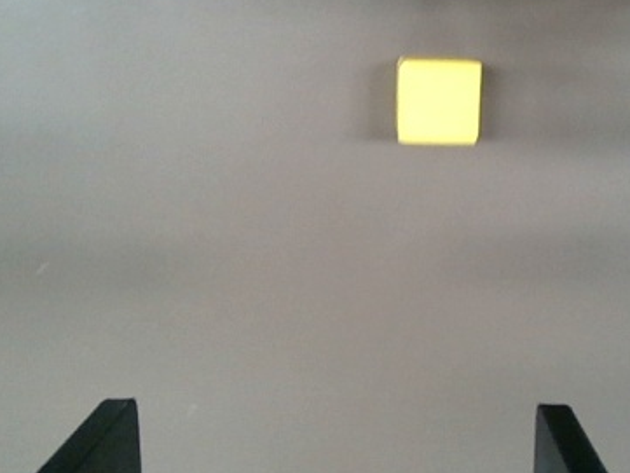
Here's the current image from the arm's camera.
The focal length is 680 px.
Prompt: Before grasping the block at pixel x=442, y=102, does the gripper need to go left? Write 1 for yes and 0 for no.
Response: 0

Prompt: What's the forward offset of the block at pixel x=442, y=102 from the fingertips along the tool axis? Use inches.
Response: 10.1in

Prompt: camera view, up or down, to get the fingers pointed at the block at pixel x=442, y=102
Response: up

